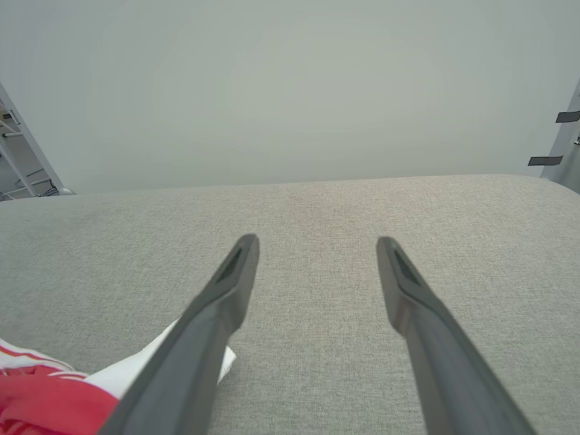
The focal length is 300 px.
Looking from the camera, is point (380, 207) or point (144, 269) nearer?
point (144, 269)

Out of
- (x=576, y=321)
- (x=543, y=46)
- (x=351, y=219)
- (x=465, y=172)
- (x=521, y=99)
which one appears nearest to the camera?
(x=576, y=321)

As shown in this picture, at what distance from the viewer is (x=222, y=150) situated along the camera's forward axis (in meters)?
0.677

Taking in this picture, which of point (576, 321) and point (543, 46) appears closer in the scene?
point (576, 321)

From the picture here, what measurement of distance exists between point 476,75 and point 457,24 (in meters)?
0.098

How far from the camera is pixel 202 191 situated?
0.473 m

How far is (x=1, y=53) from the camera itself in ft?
2.009

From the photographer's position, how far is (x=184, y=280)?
11.77 inches

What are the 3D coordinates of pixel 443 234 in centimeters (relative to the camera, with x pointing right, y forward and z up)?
(17.0, 31.7, -1.9)

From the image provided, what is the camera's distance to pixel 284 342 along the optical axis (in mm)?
233

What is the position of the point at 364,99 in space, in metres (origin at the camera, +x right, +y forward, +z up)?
(0.145, 0.566, 0.230)

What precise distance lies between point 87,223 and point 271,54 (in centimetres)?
41.2

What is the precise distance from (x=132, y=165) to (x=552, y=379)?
0.824m

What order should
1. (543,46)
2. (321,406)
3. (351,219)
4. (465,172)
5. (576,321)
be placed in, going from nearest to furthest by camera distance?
(321,406) → (576,321) → (351,219) → (543,46) → (465,172)

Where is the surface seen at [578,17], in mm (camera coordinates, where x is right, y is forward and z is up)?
(477, 435, 332)

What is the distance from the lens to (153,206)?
0.435 metres

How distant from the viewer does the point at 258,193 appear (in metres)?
0.446

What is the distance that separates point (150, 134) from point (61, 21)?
0.820 feet

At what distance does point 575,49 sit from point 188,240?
701mm

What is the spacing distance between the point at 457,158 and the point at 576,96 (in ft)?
0.760

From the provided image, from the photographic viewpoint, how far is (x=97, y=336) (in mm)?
259

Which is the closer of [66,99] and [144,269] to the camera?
[144,269]

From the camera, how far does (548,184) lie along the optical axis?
1.329 ft
